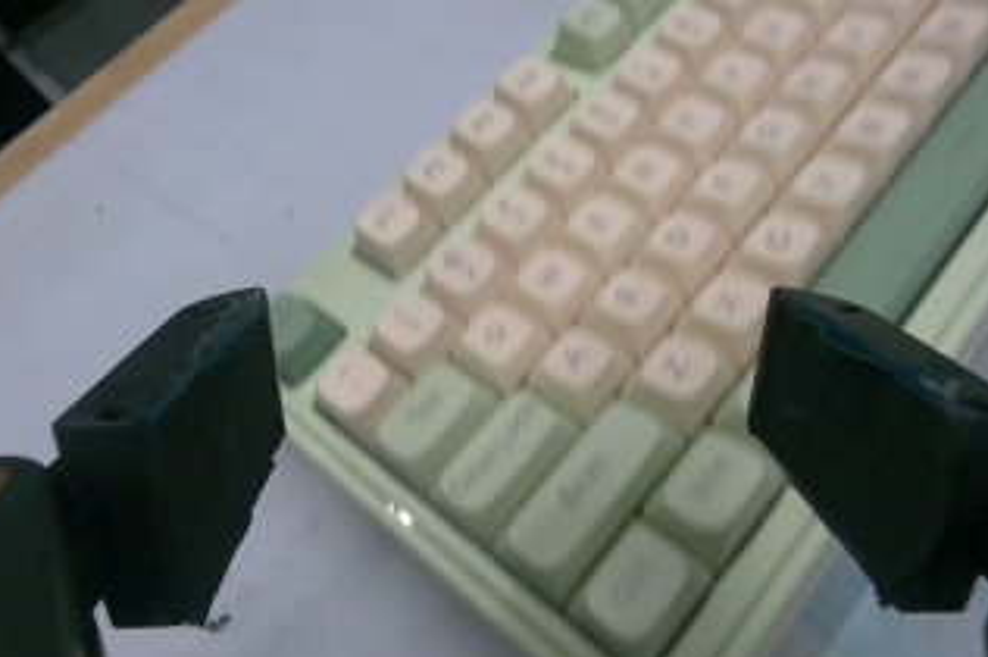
Input: Can you estimate how wide the Ctrl key near 648,583 actually is?
Output: around 17 millimetres
Input: Which has the larger depth value, the green space bar or the keyboard?
Output: the keyboard
